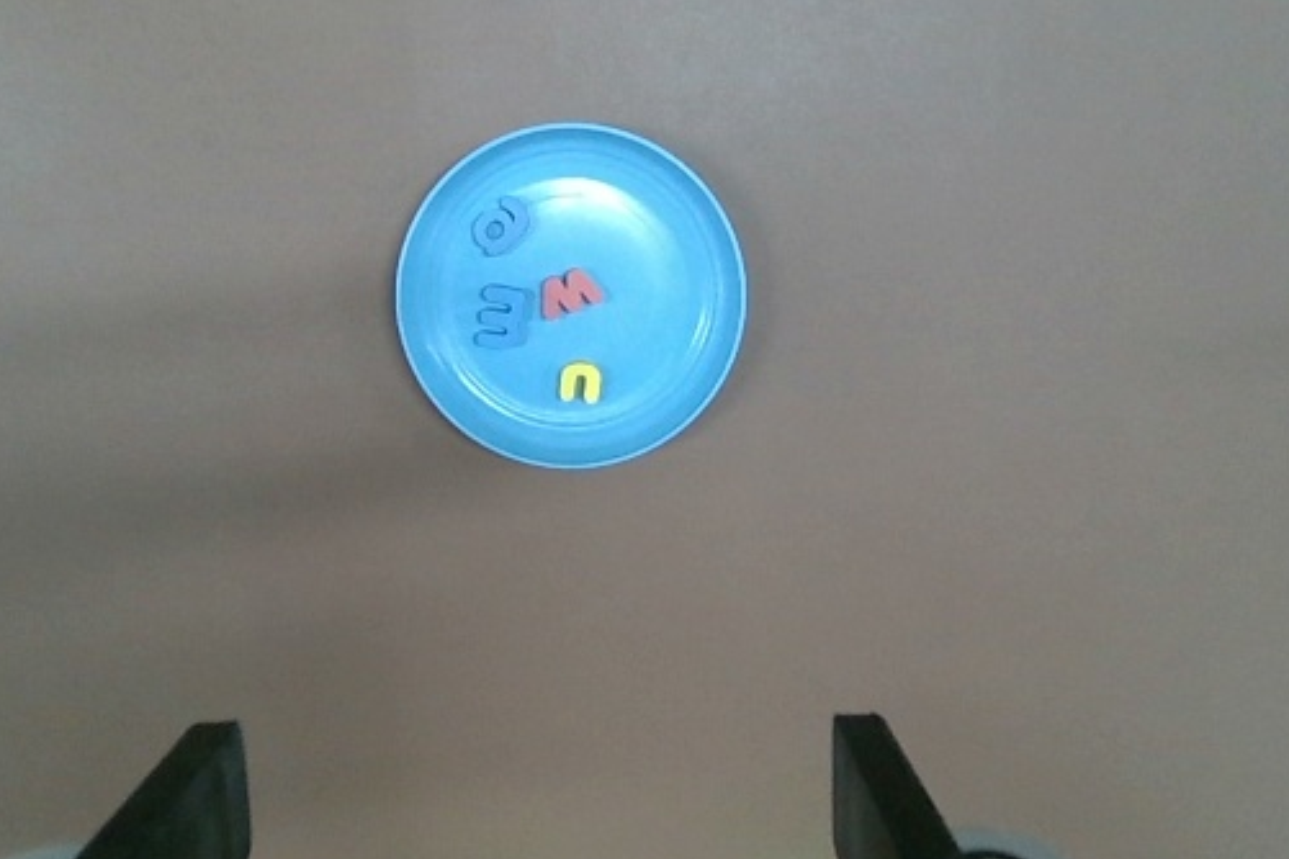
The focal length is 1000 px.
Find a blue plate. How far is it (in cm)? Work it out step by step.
Location: (569, 273)
Opposite edges: (397, 295), (744, 295)
Span in the image = 744 − 397 = 347 px
Physical span ≈ 19.6 cm
Distance from the camera = focal length × physical span ÷ span in the image = 1000 × 19.6 ÷ 347 = 56.5 cm
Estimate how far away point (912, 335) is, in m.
0.60
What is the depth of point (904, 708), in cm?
65.3
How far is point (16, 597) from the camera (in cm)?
61.4
